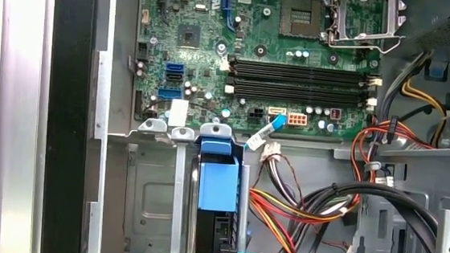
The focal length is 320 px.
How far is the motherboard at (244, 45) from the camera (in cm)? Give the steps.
True size ≈ 24.2 cm
Opposite edges: (137, 39), (379, 54)
Apparent size = √((379 − 137)² + (54 − 39)²) = 242 px
Depth = focal length × true size ÷ apparent size = 320 × 24.2 ÷ 242 = 32.0 cm
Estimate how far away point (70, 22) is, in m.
0.151
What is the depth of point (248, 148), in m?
0.266
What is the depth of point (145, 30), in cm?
30.5
